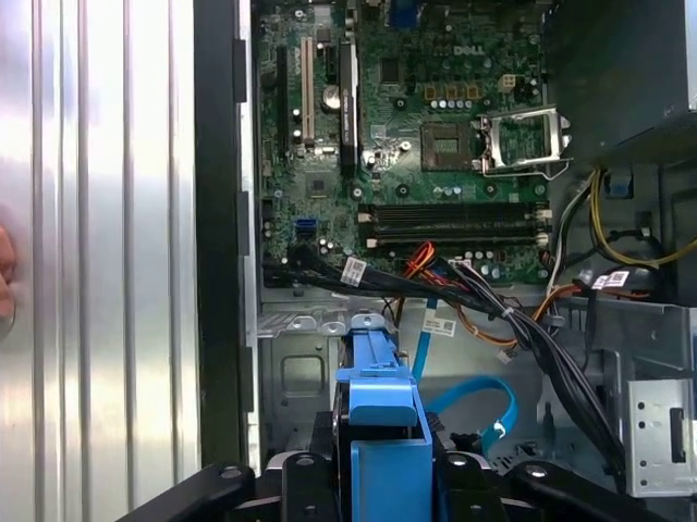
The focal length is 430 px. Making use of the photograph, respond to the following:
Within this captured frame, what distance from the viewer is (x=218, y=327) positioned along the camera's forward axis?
205mm

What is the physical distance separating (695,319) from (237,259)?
0.238 m

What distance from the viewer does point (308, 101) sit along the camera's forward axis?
35.6 centimetres

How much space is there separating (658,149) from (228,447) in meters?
0.340

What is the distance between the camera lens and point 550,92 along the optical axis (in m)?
0.375

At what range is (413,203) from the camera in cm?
36.3

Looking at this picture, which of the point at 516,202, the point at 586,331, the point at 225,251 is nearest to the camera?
the point at 225,251

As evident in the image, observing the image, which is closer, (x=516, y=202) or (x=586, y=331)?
(x=586, y=331)

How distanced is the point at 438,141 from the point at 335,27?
5.19 inches

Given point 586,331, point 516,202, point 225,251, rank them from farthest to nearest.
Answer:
point 516,202
point 586,331
point 225,251

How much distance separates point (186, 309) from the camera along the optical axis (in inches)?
14.99

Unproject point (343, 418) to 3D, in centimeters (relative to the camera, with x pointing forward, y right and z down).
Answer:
(12.0, -0.1, 4.3)

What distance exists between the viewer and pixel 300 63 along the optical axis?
364 mm

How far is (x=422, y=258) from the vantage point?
0.302 meters

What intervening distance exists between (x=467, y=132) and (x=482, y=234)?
0.294ft

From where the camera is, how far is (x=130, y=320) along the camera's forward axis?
0.379 m

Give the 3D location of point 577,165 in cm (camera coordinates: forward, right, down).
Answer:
(34.5, 18.7, -8.1)

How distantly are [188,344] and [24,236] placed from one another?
17.4cm

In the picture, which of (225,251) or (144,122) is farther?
(144,122)

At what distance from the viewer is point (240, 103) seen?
213 mm

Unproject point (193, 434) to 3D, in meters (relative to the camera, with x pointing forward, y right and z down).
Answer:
(0.379, -0.134, 0.149)

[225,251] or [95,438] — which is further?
[95,438]

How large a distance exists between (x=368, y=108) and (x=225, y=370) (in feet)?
0.853
